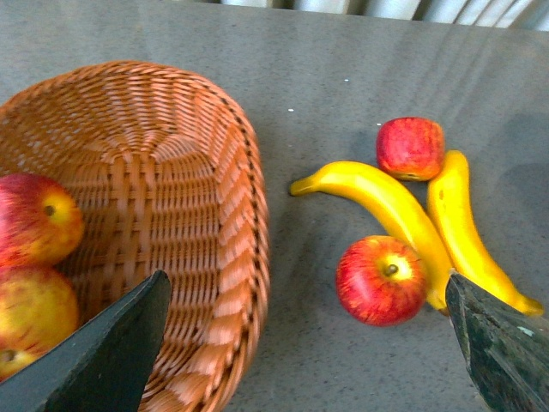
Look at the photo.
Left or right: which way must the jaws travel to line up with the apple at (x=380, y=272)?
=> right
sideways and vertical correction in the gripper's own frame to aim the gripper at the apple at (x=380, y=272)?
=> right 71 mm; down 98 mm
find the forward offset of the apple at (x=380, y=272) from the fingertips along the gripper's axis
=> 121 mm
